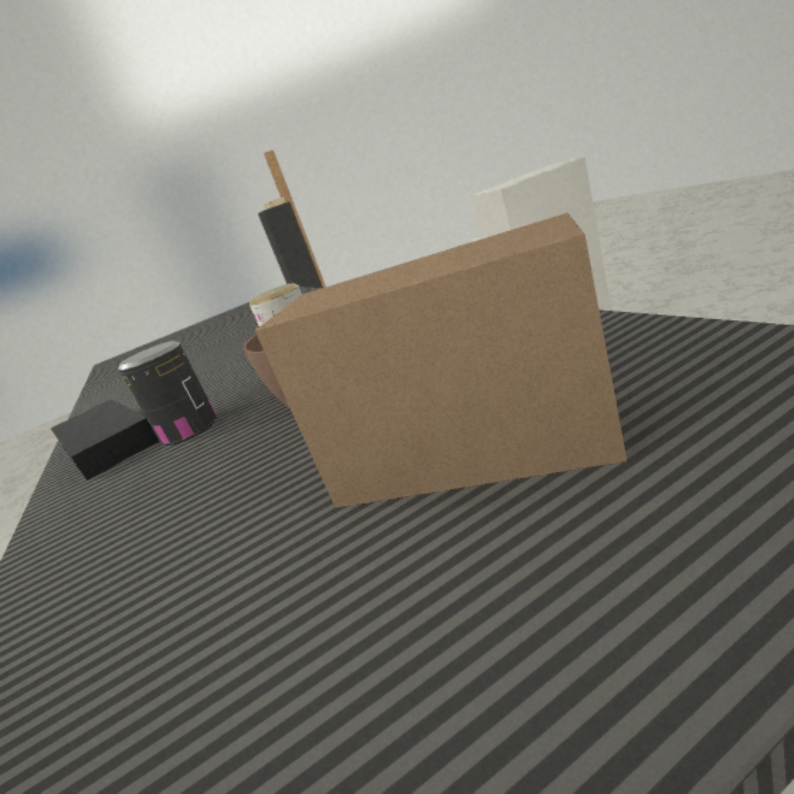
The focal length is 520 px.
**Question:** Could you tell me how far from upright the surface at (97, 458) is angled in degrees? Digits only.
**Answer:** 0

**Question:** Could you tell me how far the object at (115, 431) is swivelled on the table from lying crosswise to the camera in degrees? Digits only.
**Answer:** 49

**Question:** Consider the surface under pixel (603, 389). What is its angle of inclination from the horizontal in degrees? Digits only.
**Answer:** 90

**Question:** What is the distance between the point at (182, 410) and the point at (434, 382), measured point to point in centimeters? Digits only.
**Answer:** 40.7

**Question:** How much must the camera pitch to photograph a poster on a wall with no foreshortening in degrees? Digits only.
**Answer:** 22

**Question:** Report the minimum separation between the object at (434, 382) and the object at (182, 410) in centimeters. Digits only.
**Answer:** 27.4

